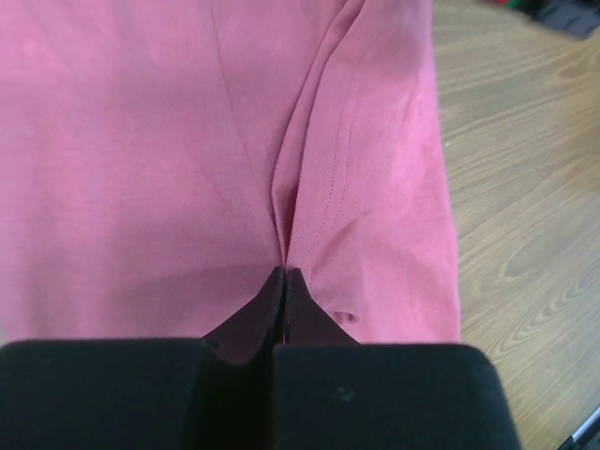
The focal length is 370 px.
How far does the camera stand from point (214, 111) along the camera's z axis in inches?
6.17

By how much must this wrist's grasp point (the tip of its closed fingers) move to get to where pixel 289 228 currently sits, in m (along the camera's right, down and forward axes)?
(0.000, -0.019, 0.029)

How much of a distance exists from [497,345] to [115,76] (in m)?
0.337

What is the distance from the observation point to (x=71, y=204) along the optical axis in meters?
0.138

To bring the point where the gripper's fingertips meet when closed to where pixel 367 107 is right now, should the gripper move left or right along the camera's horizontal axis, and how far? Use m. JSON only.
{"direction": "right", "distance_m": 0.040}

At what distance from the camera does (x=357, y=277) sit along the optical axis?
0.200 meters

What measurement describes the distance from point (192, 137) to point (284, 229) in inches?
2.31

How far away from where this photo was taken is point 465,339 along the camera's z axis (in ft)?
0.949

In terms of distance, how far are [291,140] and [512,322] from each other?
0.271 meters

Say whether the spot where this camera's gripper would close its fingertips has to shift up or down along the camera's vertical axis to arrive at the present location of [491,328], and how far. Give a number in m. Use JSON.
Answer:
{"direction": "down", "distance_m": 0.064}

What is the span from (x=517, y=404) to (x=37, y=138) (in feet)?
1.390

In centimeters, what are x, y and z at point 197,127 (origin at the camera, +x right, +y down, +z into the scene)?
(-4.4, -4.3, 15.5)

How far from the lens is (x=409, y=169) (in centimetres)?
21.6

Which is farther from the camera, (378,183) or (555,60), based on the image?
(555,60)

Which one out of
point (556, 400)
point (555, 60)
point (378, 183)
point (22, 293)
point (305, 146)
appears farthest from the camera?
point (556, 400)

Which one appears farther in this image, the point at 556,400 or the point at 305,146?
the point at 556,400

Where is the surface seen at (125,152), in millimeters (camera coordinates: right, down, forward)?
(-70, -30, 144)

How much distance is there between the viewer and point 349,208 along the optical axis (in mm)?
190

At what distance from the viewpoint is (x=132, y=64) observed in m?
0.138

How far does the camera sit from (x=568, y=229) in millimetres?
342

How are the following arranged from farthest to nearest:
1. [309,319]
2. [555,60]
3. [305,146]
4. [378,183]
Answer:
[555,60] → [378,183] → [305,146] → [309,319]

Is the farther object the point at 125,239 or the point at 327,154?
the point at 327,154

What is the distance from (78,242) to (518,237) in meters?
0.312

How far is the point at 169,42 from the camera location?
0.142 metres

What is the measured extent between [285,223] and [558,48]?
0.276 metres

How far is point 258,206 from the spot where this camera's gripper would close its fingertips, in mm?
39

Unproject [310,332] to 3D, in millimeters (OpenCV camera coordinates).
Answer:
(2, 23, 83)
